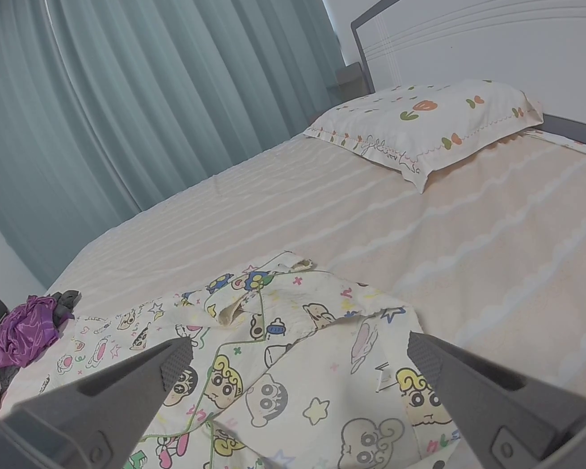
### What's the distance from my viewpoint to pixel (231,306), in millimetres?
Close to 255 millimetres.

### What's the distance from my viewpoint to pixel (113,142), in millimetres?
Close to 1204 millimetres.

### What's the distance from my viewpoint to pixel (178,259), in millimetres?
Close to 478 millimetres.

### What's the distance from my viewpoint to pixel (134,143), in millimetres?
Close to 1243 millimetres.

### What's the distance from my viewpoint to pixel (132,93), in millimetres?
Close to 1096 millimetres.

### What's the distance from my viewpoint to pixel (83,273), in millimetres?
Close to 737 millimetres.

